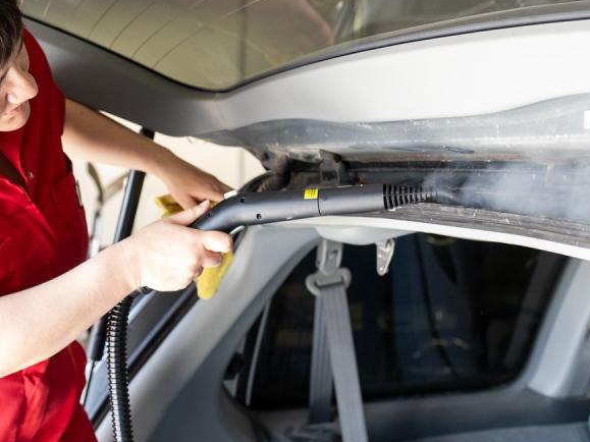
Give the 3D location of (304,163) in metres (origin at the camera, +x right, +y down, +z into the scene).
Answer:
(0.01, -0.09, 1.31)

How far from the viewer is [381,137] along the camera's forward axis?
1.01 meters

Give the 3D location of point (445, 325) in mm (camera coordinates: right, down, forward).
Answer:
(376, 261, 2114)

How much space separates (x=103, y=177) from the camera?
4.20 metres

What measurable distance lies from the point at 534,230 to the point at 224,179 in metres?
3.14

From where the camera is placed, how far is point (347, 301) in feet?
6.18

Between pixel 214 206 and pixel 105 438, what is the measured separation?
0.67m

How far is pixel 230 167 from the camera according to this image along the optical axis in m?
3.98

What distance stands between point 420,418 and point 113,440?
83 centimetres

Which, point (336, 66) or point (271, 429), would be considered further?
point (271, 429)

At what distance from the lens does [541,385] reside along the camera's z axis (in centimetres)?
221

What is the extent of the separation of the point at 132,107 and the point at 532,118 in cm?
72

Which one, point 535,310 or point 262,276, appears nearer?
point 262,276

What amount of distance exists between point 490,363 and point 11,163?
4.79 ft

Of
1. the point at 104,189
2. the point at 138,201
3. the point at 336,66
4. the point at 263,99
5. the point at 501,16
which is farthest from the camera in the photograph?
the point at 104,189

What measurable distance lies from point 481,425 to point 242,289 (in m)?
0.82

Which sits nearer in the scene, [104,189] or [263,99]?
[263,99]

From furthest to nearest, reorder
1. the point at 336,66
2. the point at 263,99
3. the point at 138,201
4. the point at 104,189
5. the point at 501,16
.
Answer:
1. the point at 104,189
2. the point at 138,201
3. the point at 263,99
4. the point at 336,66
5. the point at 501,16

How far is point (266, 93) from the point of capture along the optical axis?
110cm

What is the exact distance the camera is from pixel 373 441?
1.97 meters

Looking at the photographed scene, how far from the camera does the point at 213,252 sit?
3.55 ft

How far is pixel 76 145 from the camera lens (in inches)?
53.2

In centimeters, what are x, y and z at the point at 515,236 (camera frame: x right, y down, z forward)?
(22, 2, 84)
